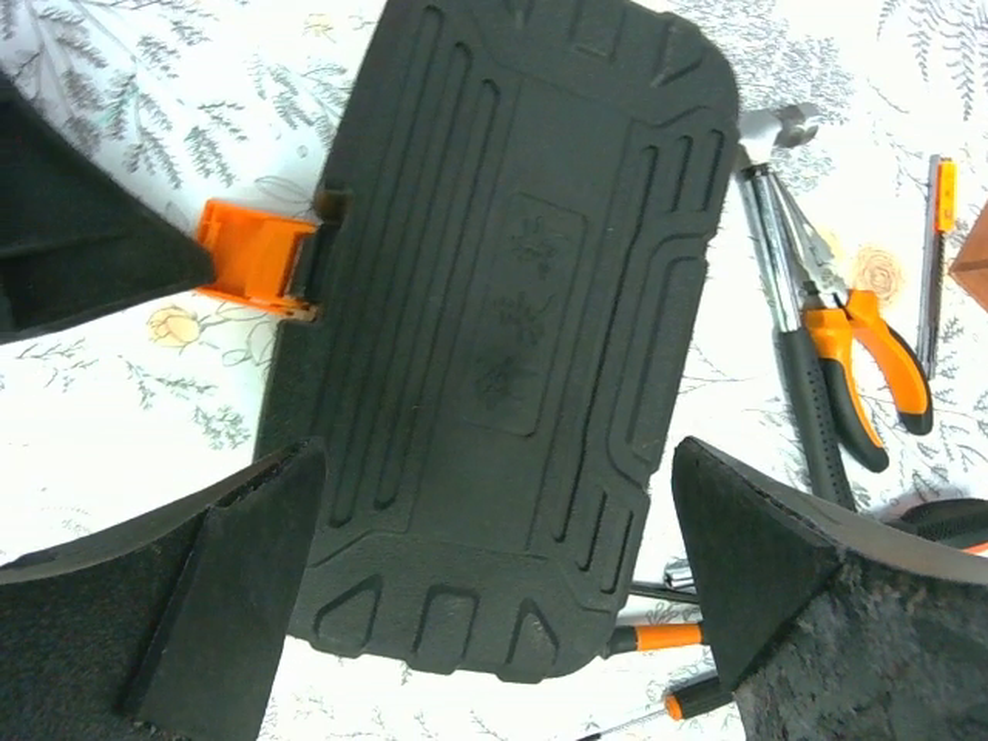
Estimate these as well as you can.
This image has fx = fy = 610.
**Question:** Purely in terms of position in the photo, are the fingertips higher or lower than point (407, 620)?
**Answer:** higher

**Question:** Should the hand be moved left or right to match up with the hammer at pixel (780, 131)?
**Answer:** right

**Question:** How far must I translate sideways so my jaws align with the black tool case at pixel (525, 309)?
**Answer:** right: 0.4 in

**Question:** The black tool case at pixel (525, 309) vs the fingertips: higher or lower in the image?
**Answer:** higher

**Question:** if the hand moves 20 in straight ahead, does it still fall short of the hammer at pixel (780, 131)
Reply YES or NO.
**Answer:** NO

